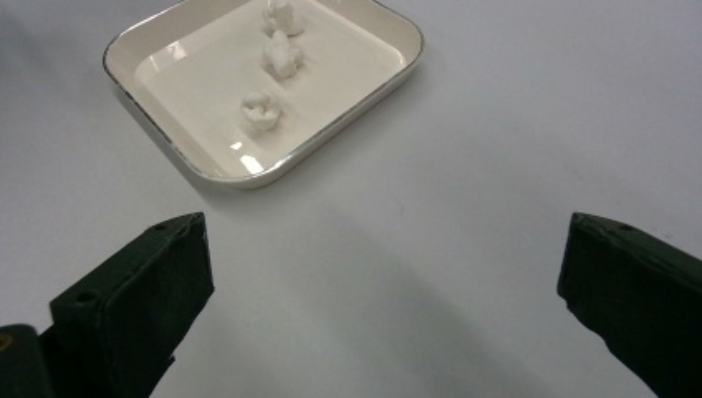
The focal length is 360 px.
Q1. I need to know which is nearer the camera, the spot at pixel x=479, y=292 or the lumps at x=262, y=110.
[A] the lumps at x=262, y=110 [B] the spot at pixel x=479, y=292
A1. B

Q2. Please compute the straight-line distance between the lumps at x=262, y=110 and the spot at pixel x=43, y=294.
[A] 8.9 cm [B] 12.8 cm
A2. B

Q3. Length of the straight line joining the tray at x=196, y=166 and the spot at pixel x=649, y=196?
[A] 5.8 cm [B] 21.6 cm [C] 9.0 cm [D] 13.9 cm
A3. B

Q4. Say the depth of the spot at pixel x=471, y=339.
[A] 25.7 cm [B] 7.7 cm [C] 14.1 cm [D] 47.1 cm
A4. C

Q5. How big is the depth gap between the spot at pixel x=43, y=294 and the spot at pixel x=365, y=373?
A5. 2.1 cm

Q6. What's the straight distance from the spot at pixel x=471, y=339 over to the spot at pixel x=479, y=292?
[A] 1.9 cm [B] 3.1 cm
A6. A

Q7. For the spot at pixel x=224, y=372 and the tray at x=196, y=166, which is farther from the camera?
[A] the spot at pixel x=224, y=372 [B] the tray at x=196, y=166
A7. B

